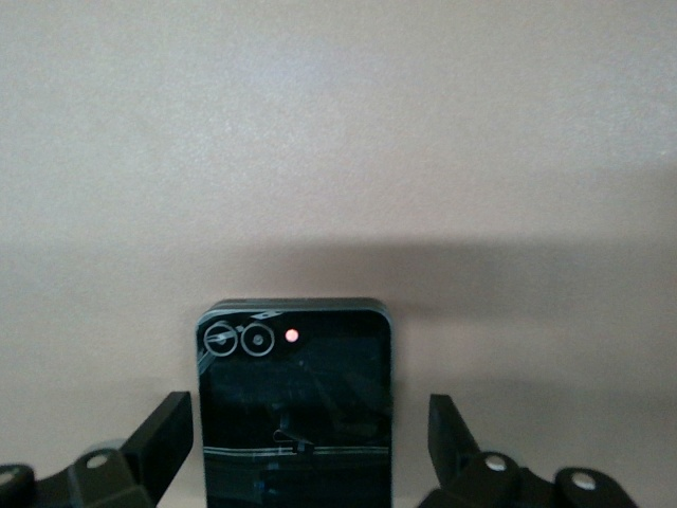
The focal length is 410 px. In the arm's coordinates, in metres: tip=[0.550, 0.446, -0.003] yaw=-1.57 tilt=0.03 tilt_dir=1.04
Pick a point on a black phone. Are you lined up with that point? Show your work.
Black phone: at (293, 407)
Going straight down, the gripper lands at: (314, 404)
Gap right in the picture ≈ -0.006 m
Gap up in the picture ≈ 0.005 m
Picture right, in the arm's axes = (cos(yaw), sin(yaw)) = (cos(-1.57), sin(-1.57)) = (0.001, -1.000)
Picture up, in the arm's axes = (-sin(yaw), cos(yaw)) = (1.000, 0.001)
Move = gap right × picture right + gap up × picture up = -0.006 × (0.001, -1.000) + 0.005 × (1.000, 0.001) = (0.005, 0.006) m
New position = tip + move = (0.550, 0.446) + (0.005, 0.006) = (0.555, 0.452) m
Length of the move = √(0.005² + 0.006²) = 0.008 m
Lined up (within 0.02 m)? 0.008 < 0.02, so yes
